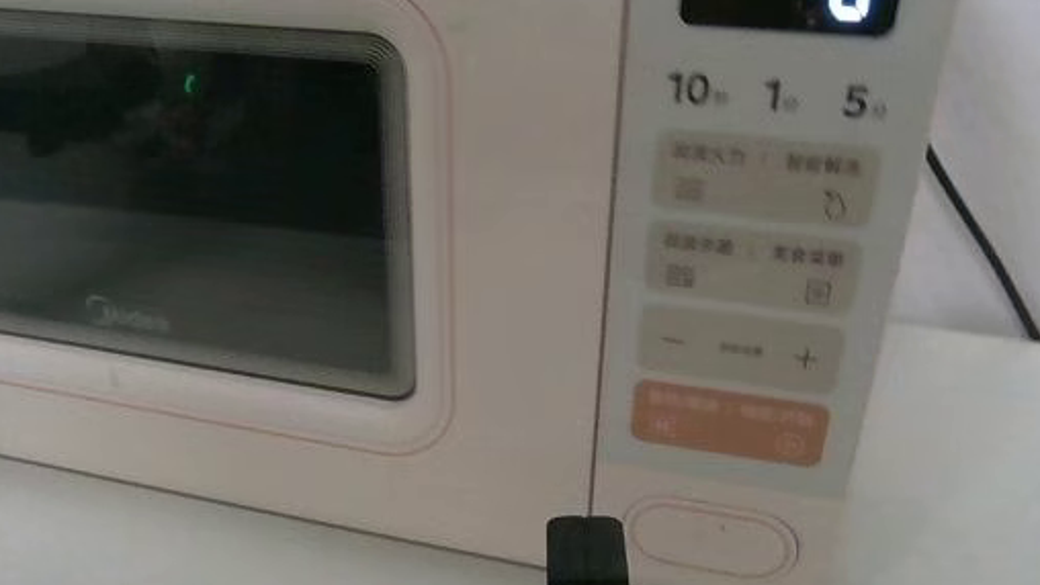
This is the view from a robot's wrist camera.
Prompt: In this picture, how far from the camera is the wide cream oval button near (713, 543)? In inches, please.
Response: 10.6 in.

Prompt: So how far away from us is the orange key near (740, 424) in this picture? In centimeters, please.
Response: 24.9 cm.

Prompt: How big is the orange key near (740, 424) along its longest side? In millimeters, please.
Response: 58 mm.

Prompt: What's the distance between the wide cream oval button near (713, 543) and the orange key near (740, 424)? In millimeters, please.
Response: 48 mm.

